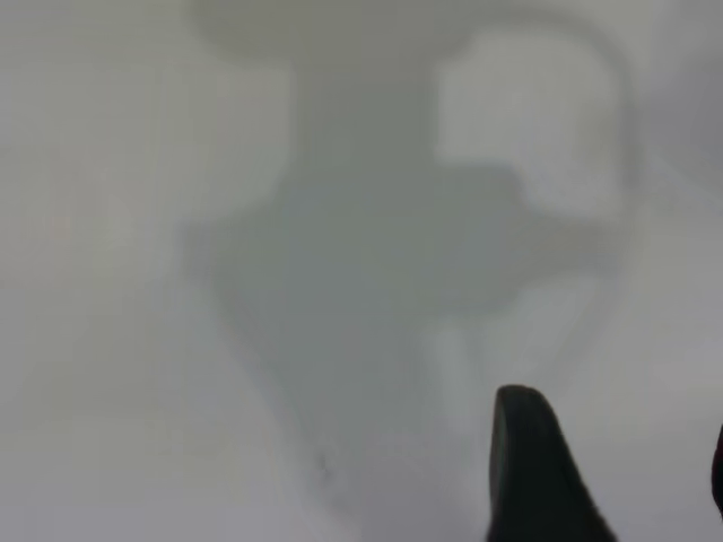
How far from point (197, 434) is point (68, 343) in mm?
65

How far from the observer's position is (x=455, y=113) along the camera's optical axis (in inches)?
10.32

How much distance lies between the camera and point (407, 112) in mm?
262

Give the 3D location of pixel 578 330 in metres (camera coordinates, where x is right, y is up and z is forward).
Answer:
(0.085, -0.021, 0.282)

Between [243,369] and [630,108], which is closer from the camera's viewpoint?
[630,108]

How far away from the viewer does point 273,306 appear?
0.928 ft

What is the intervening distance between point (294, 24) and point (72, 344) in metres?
0.158

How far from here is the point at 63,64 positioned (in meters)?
0.262

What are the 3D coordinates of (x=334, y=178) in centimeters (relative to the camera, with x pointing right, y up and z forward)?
(-1.3, 3.9, 26.9)

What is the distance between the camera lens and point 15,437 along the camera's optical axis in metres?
0.301

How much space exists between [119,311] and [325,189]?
0.099m

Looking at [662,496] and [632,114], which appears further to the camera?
[662,496]

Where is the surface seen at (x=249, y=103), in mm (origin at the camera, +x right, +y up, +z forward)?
(-46, 67, 263)

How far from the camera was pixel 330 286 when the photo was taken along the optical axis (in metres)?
0.280

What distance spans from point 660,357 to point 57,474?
261 millimetres

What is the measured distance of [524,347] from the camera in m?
0.284

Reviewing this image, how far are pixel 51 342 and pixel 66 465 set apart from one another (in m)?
0.057

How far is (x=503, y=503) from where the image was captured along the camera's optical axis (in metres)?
0.084

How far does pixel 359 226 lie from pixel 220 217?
2.17 inches

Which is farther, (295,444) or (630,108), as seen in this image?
(295,444)

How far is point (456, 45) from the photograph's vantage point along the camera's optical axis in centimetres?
25.6
